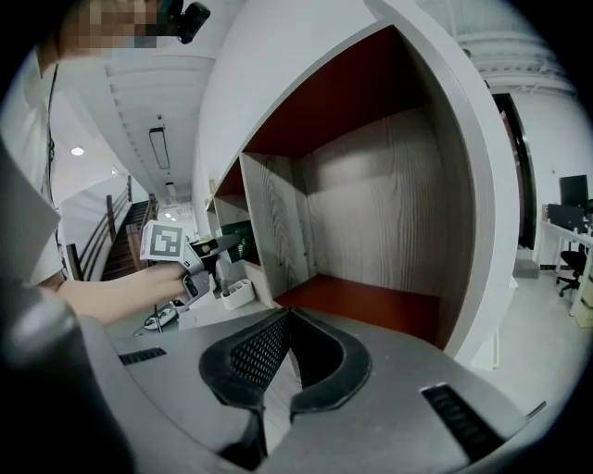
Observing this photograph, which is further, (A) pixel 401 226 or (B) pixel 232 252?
(B) pixel 232 252

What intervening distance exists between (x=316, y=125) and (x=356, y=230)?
18.0 centimetres

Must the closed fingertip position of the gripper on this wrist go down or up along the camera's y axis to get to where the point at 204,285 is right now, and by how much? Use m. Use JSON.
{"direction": "down", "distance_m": 0.046}

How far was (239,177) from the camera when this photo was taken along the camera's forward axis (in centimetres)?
33.0

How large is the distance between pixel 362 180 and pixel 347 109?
10.6 centimetres

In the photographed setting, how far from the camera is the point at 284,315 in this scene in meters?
0.096

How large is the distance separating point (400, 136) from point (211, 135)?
127.2 cm

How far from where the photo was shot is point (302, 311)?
3.81 inches

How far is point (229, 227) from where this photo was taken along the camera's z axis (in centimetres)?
29.4

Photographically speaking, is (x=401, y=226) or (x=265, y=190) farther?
(x=265, y=190)

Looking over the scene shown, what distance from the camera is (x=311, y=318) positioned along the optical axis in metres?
0.086

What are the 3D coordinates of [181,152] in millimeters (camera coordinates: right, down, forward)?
(-2246, -1649, 2025)

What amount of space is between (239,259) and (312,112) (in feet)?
1.005

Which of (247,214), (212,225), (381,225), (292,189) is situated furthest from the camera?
(212,225)

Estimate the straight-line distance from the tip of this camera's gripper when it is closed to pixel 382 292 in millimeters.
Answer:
179

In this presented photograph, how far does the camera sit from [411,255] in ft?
0.555

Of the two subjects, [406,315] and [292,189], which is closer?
[406,315]

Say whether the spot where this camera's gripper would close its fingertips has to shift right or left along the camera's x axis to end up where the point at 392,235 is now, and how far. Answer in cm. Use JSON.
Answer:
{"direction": "right", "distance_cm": 15.3}

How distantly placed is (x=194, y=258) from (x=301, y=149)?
287 millimetres

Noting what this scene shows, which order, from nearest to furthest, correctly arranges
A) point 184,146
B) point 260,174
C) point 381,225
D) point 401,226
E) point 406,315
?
point 406,315 < point 401,226 < point 381,225 < point 260,174 < point 184,146

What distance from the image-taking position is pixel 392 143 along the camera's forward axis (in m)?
0.154

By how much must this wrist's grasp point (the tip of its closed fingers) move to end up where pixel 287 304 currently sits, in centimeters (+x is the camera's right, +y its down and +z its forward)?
(-0.8, 6.2, 11.8)

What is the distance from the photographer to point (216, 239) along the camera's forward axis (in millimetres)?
262

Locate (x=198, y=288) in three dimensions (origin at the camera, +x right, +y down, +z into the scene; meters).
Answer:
(-0.192, 0.102, 0.234)

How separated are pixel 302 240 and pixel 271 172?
0.486ft

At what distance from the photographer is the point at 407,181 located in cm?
15.5

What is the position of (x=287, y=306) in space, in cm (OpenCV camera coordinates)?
(-1.4, 11.6, 21.7)
